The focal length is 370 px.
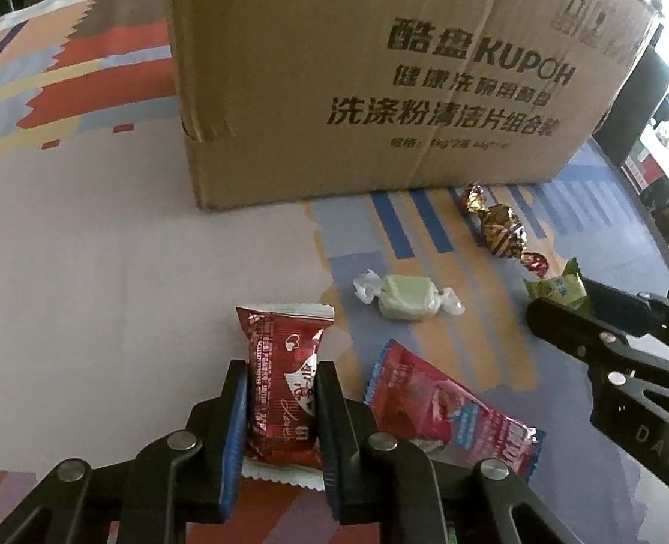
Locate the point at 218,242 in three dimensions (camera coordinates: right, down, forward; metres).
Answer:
(-0.050, -0.013, 0.153)

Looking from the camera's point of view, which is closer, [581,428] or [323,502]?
[323,502]

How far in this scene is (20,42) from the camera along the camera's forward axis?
23.9 cm

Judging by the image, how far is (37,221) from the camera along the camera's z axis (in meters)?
0.14

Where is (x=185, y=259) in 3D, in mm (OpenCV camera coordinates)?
(-63, -5, 146)

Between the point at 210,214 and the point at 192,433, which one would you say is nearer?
the point at 192,433

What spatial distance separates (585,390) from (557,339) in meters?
0.05

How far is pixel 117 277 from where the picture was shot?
0.446 feet

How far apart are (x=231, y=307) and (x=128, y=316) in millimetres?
43

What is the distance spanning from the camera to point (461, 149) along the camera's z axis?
0.543 feet

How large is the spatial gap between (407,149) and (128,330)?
14.0cm

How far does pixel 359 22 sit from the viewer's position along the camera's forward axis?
94 mm

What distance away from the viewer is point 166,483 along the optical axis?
0.06 meters

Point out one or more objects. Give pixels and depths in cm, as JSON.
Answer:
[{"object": "pink-red flat sachet", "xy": [447, 411], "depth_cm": 12.0}, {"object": "patterned multicoloured cloth", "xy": [15, 290], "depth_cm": 12.1}, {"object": "dark red crimped snack packet", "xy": [285, 381], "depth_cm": 10.4}]

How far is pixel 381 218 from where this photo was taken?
177mm

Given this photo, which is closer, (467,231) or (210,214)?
(210,214)

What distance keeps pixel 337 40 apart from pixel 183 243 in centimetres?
10.4

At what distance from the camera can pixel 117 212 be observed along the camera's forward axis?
0.15 m
